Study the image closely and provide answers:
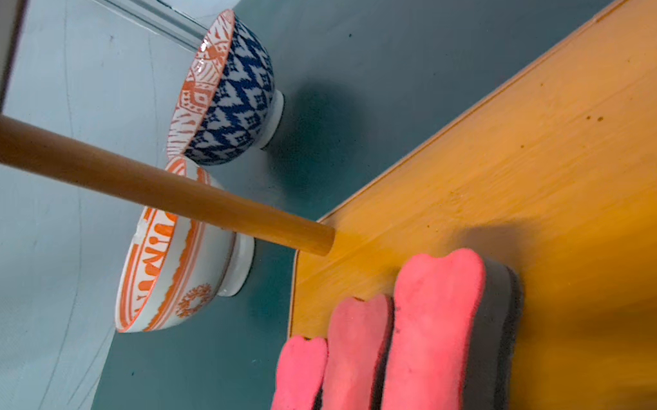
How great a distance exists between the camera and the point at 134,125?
72.0cm

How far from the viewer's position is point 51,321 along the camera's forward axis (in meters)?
0.633

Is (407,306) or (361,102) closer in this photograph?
(407,306)

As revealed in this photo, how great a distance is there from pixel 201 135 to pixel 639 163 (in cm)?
28.4

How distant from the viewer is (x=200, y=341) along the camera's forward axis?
0.360 meters

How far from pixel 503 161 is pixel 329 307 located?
0.105 m

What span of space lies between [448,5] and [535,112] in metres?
0.107

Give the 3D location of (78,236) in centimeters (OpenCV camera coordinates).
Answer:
(-30.9, 4.3, 65.9)

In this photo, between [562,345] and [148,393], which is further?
[148,393]

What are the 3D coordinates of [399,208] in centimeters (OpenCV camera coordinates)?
(3.3, 0.1, 19.4)

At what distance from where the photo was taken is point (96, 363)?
0.645 meters

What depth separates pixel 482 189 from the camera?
15.5cm

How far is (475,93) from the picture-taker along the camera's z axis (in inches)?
7.34

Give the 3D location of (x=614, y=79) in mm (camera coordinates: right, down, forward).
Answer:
(91, -38, 125)

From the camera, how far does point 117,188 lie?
186mm

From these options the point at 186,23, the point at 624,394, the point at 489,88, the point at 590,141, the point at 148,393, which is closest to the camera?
the point at 624,394

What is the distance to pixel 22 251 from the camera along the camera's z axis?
0.631 metres

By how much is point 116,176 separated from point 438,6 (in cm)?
17.2

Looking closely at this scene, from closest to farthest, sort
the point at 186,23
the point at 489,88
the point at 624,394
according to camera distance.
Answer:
the point at 624,394
the point at 489,88
the point at 186,23

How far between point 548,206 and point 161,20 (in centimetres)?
72.4

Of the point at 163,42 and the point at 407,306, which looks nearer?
the point at 407,306

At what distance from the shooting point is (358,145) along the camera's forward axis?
25.8 centimetres

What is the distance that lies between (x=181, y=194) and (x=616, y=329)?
16.6cm
